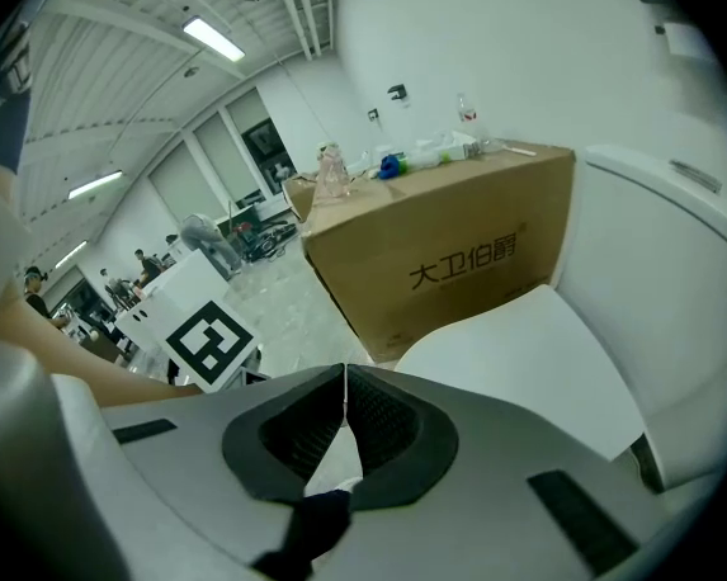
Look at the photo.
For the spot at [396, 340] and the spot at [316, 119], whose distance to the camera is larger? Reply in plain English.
The spot at [316, 119] sits farther back.
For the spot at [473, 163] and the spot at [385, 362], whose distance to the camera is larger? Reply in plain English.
The spot at [385, 362] sits farther back.
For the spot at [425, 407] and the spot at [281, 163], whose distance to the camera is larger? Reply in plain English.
The spot at [281, 163] sits farther back.
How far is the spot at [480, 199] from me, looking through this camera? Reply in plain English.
About 0.397 m.
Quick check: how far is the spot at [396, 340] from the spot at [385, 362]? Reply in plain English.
Best guess: 0.161 m.
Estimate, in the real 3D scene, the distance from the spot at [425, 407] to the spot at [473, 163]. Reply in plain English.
Estimated: 0.636 m.
